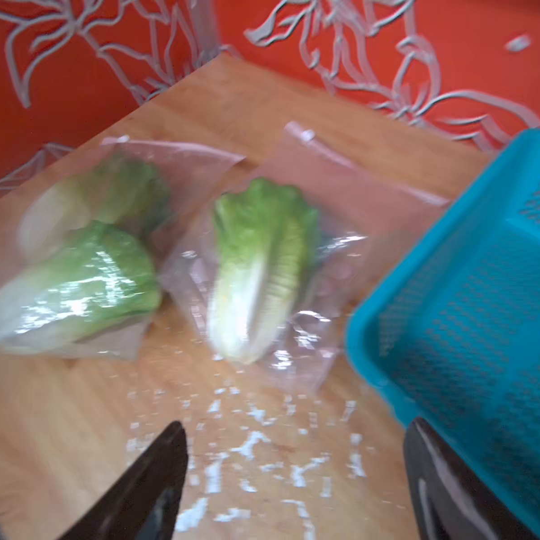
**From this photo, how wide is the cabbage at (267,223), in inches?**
Approx. 3.6 in.

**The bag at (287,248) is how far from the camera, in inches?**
Approx. 12.2 in.

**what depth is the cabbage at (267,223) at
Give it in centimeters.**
Approx. 31.1 cm.

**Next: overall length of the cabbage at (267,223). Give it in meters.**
Approx. 0.178 m.

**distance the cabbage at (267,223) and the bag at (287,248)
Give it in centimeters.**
Approx. 3.2 cm.

